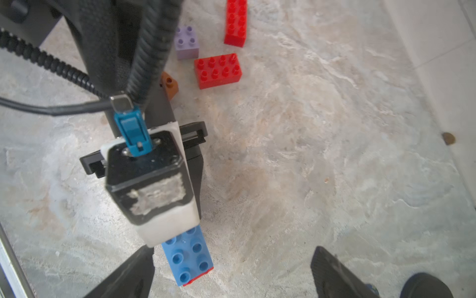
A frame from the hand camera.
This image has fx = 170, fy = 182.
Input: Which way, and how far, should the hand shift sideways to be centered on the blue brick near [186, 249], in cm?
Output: Should be 4.5 cm left.
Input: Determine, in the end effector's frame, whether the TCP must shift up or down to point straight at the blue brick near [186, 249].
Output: Move down.
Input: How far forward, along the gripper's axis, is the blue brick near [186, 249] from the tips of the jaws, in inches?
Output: 1.9 in forward.
